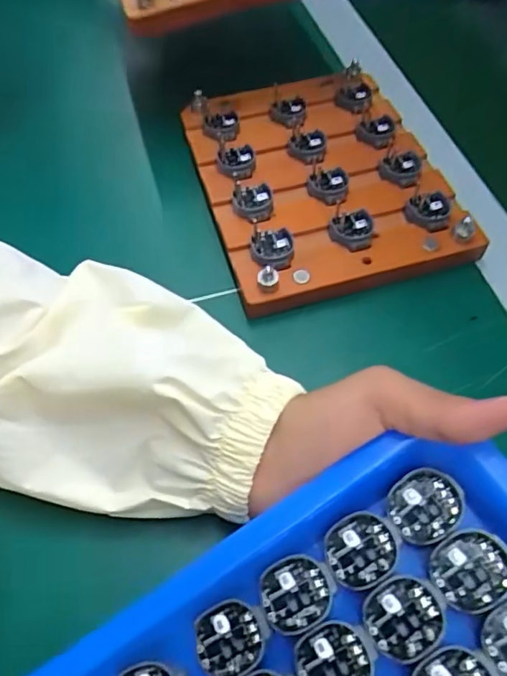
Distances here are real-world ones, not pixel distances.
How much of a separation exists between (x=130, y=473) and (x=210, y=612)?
68mm

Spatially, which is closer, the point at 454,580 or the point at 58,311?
the point at 454,580

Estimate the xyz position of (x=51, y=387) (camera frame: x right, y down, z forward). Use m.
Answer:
(-0.085, 0.021, 0.223)

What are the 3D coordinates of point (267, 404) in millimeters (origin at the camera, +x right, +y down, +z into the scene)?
(6, 28, 220)

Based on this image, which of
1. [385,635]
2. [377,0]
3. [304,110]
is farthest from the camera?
[377,0]

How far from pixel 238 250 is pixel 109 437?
141 mm

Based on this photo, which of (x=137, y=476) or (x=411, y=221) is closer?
(x=137, y=476)

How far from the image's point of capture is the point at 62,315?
239 millimetres

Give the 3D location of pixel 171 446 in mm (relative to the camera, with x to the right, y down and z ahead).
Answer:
(-35, 47, 228)

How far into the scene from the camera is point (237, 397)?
0.728 feet

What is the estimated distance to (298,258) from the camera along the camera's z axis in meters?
0.313

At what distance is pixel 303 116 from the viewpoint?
1.250ft

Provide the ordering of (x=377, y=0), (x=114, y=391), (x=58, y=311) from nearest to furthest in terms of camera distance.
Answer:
(x=114, y=391) < (x=58, y=311) < (x=377, y=0)

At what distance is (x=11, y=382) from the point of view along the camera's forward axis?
0.226 metres

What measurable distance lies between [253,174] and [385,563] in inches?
9.81

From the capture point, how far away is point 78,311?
0.240 meters

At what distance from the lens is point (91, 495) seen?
235 mm

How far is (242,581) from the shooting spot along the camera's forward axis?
20.8 cm

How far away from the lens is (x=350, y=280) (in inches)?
12.07

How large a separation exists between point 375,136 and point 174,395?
25.0 cm

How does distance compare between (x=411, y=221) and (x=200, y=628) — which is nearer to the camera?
(x=200, y=628)

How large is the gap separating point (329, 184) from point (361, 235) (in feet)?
0.153
